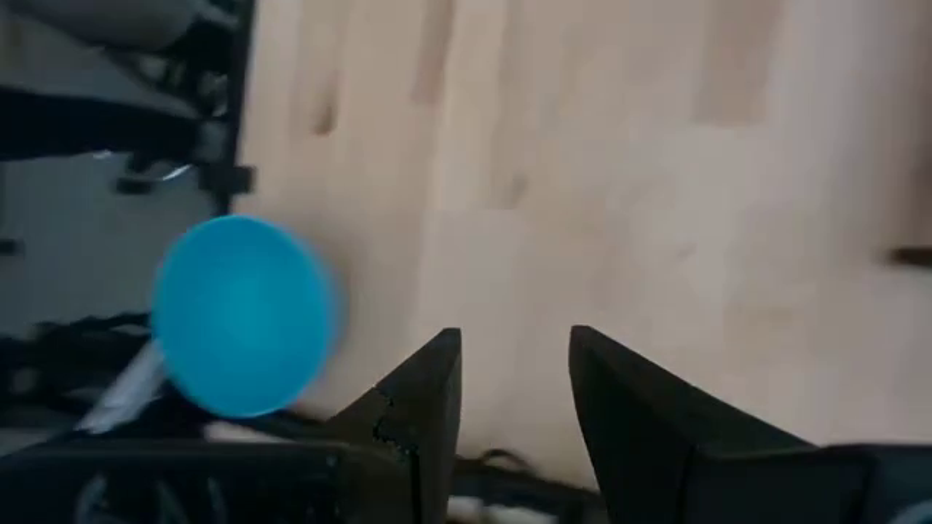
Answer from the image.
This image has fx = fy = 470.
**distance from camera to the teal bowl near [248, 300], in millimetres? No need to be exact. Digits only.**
391

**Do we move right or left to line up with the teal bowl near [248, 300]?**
left

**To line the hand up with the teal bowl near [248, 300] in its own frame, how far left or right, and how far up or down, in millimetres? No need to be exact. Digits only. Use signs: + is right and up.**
(-194, -110)

